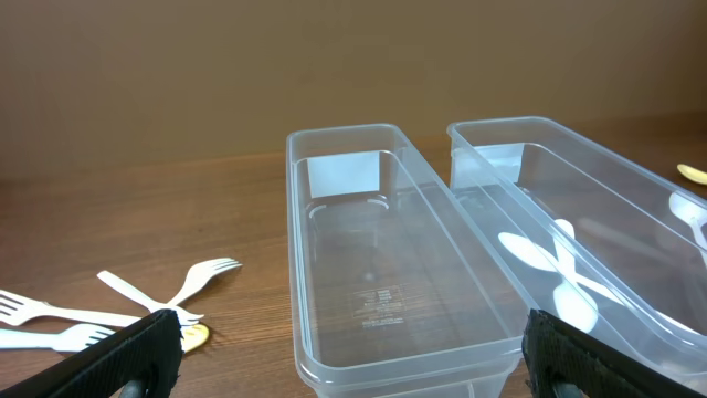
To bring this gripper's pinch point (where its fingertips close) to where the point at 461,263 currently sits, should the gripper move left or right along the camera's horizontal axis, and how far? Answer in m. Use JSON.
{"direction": "right", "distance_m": 0.086}

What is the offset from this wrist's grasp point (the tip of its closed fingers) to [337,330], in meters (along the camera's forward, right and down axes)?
(0.203, -0.013, 0.075)

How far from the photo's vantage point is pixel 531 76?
2.047 ft

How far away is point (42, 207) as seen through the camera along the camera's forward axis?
19.03 inches

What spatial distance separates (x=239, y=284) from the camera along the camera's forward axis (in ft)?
1.136

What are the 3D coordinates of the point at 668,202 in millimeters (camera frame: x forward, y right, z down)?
(298, 265, 2)

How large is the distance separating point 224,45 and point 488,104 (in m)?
0.447

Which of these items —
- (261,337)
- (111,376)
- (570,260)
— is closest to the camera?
(111,376)

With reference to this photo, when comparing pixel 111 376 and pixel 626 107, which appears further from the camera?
pixel 626 107

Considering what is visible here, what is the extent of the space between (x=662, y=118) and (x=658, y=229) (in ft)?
1.709

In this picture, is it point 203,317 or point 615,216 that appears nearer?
point 203,317

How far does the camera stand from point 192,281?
335 millimetres

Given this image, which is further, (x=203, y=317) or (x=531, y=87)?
(x=531, y=87)

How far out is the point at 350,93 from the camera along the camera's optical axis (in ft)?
1.915

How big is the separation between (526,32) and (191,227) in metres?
0.585

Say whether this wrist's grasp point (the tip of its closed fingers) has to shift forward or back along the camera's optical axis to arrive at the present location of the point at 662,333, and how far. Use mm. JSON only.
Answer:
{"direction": "forward", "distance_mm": 96}

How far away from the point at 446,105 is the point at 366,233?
1.092 ft

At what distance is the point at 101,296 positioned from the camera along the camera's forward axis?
338 millimetres

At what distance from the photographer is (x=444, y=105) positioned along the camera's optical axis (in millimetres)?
625

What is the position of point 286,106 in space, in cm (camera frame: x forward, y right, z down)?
(57.7, -10.9, -15.0)

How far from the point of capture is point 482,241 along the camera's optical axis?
0.765ft

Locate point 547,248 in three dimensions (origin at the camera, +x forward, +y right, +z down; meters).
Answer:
(0.283, 0.153, 0.038)

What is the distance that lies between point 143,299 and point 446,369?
28.7cm

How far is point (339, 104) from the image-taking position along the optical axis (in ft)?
1.938

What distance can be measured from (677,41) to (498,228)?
58.8 cm

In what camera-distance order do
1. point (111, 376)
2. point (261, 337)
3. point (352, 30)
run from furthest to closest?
point (352, 30)
point (261, 337)
point (111, 376)

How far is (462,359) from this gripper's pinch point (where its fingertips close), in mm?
109
